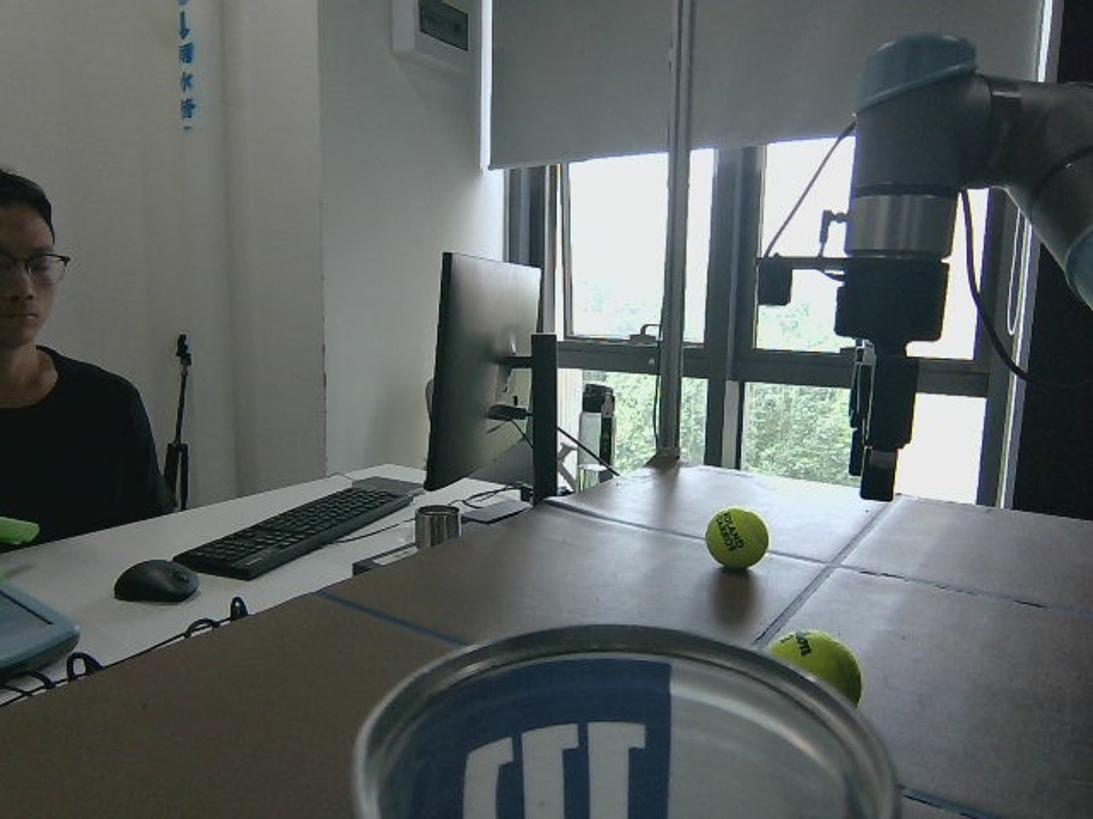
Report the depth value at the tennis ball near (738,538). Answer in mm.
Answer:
865 mm
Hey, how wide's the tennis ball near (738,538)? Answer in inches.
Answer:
2.6 in
